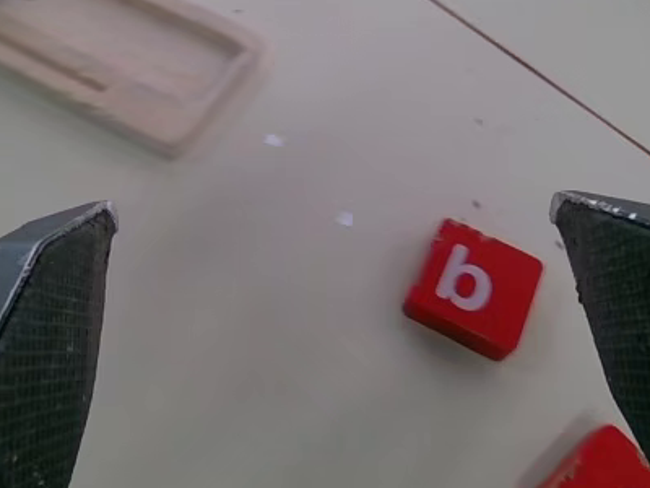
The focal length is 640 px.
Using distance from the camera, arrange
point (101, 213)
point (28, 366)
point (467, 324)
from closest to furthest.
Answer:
point (28, 366) < point (101, 213) < point (467, 324)

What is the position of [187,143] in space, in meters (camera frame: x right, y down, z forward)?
(-0.043, -0.031, 0.195)

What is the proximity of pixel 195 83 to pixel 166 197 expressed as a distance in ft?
0.156

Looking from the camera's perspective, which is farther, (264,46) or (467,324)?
(264,46)

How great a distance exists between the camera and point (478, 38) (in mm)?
242

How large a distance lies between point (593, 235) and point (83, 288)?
0.236ft

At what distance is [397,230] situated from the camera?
7.49 inches

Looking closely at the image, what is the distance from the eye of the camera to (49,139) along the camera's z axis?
0.188m

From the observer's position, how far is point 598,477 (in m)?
0.155

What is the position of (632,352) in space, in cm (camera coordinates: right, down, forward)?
(3.9, 1.4, 8.6)

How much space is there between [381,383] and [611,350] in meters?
0.081

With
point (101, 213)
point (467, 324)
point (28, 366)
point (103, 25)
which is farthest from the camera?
point (103, 25)

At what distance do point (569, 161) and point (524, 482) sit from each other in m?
0.106

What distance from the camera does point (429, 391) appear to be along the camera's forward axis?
0.546 ft

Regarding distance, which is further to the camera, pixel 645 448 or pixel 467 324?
pixel 467 324

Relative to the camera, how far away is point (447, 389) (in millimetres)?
168

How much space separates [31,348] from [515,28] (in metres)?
0.229

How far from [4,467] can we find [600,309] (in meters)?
0.078

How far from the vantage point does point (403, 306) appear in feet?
0.573

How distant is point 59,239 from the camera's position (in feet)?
0.256

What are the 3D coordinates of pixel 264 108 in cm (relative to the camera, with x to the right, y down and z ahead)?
(-2.0, -4.5, 20.8)

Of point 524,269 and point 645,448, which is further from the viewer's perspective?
point 524,269

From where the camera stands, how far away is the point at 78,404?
8.0 centimetres
